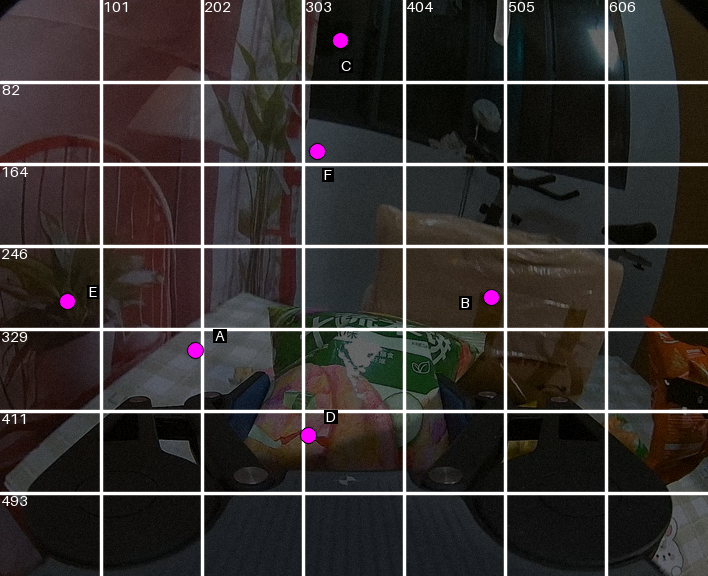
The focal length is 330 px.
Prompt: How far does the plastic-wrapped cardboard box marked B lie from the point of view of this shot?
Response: Somewhere near 30.8cm.

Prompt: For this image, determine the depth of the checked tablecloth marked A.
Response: It's about 44.3cm away.

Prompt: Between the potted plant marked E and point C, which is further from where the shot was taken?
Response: Point C, by depth.

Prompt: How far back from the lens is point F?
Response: About 117.4cm.

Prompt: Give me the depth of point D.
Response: Approximately 10.4cm.

